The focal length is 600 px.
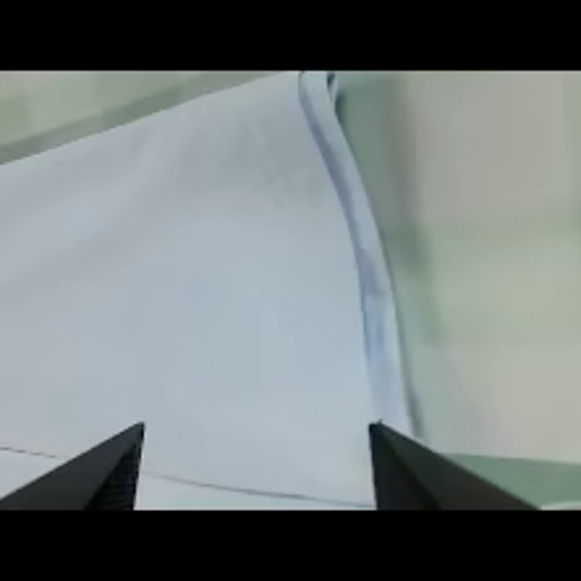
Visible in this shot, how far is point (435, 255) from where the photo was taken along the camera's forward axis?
7.90 inches

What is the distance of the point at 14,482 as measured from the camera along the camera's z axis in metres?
0.355

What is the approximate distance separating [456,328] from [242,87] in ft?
0.363

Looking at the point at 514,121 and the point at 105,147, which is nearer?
the point at 514,121

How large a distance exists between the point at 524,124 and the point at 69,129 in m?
0.180

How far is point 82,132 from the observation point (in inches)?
9.95

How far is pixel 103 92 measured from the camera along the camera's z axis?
0.241 meters

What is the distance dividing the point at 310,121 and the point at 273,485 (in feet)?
0.520

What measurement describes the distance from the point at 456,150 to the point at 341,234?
0.047m

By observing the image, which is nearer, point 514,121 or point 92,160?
point 514,121

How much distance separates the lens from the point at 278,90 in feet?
0.676

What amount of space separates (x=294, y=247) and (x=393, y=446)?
84 mm

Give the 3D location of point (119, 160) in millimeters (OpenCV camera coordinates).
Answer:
(-71, -54, 248)

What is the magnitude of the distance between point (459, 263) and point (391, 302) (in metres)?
0.028

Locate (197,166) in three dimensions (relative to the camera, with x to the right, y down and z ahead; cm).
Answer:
(-3.6, -4.8, 23.1)

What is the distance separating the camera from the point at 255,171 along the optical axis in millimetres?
220

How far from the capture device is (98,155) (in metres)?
0.253

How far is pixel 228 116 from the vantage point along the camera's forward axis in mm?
218

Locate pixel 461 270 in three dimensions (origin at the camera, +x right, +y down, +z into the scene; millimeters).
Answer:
(55, -6, 198)

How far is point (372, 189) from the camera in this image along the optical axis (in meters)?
0.203
